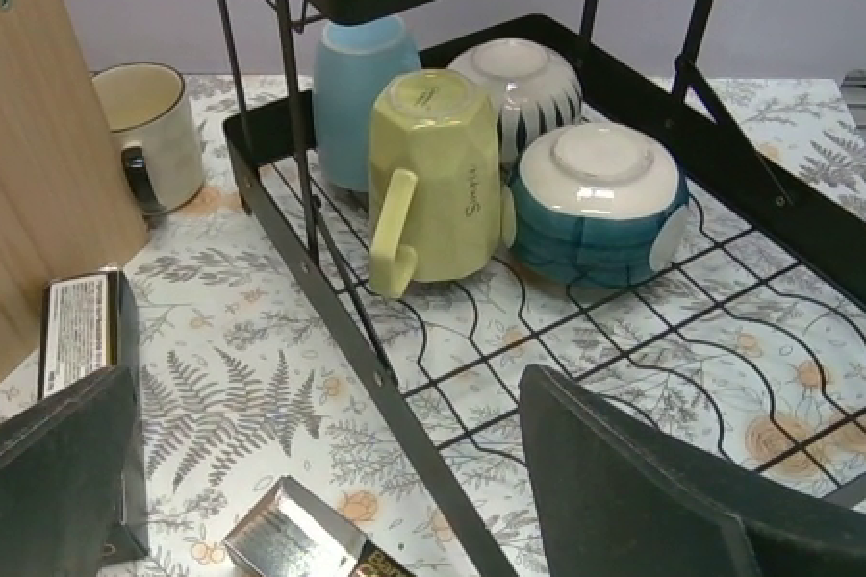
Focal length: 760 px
Question: If the arm must grab whichever item is horizontally nearer the right edge of the image, which does it take, the yellow-green mug located at (437, 200) or the white mug located at (143, 97)?
Answer: the yellow-green mug

Question: If the image's left-right axis were kept as is, which side of the yellow-green mug located at (437, 200) would the white mug located at (143, 97) be on: right or left?
Answer: left

Question: Rejecting the object shown lower in the frame, which of the yellow-green mug located at (437, 200) or the white mug located at (143, 97) would be chosen?
Answer: the white mug

